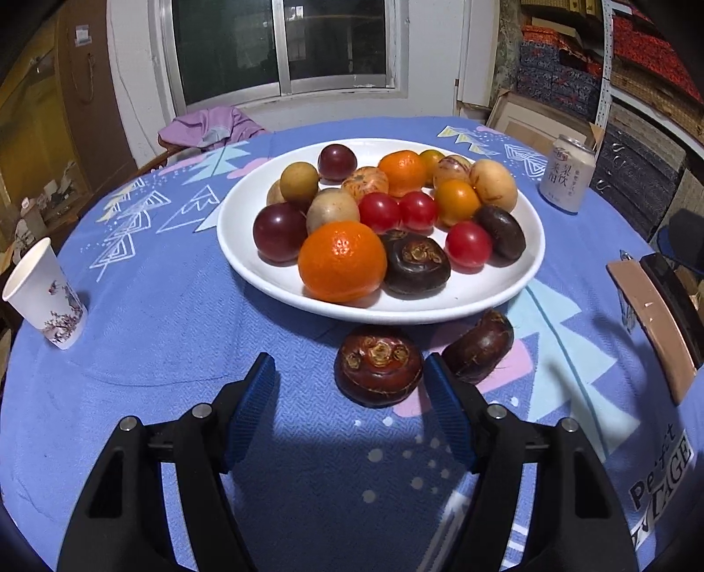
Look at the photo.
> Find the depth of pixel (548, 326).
14.6 centimeters
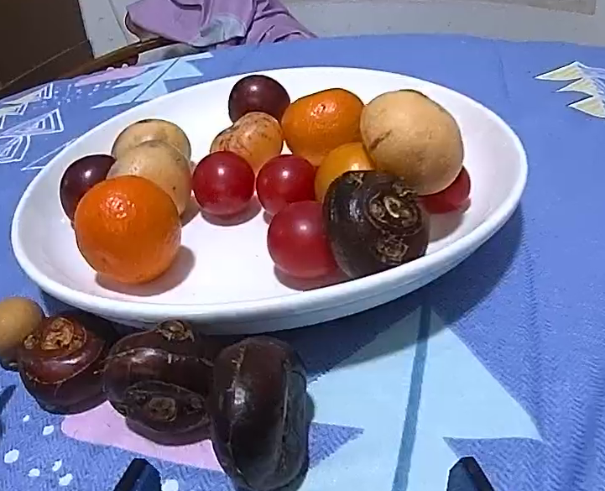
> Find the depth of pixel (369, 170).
19.0 centimeters
